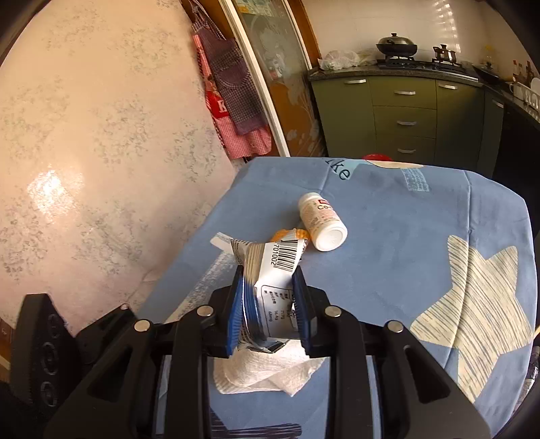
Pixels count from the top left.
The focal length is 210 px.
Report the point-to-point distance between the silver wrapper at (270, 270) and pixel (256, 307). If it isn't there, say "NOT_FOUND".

2.1 centimetres

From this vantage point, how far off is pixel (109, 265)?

64.5 centimetres

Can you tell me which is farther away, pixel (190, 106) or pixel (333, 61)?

pixel (333, 61)

